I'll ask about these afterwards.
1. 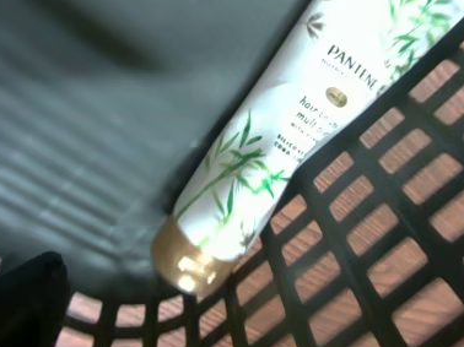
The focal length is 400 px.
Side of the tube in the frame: right.
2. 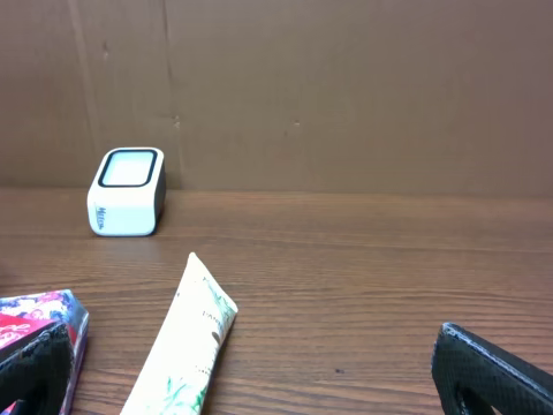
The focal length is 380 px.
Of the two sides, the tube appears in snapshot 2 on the left.
